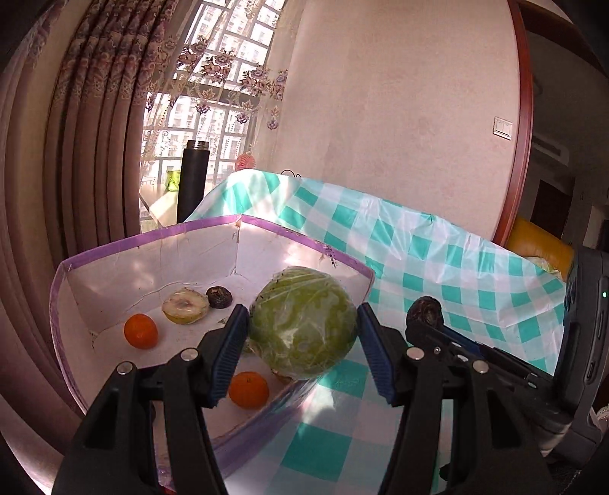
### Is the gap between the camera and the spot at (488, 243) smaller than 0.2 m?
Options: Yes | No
No

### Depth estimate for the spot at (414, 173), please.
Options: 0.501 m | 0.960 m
0.960 m

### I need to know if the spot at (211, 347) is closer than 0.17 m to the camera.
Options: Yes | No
Yes

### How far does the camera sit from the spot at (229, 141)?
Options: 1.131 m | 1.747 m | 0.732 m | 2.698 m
1.131 m

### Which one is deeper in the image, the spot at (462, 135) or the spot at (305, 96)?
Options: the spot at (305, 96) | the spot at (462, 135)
the spot at (305, 96)

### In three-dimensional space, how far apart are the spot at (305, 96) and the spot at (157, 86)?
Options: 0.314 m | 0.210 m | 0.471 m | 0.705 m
0.705 m

